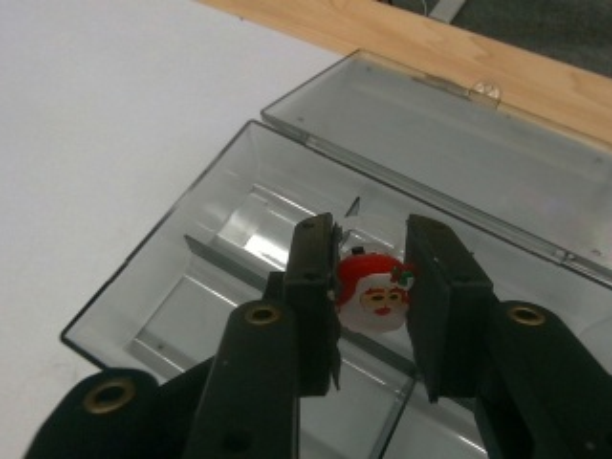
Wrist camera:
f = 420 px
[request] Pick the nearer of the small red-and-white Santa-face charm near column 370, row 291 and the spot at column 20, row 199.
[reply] the small red-and-white Santa-face charm near column 370, row 291
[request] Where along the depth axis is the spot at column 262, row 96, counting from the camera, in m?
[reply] 0.271 metres
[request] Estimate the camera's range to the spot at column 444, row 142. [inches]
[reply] 9.9 inches
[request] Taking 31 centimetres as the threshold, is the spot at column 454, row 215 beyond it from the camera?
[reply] no
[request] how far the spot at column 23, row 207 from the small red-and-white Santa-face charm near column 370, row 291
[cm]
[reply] 22.3 centimetres
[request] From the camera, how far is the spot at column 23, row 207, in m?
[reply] 0.234 metres
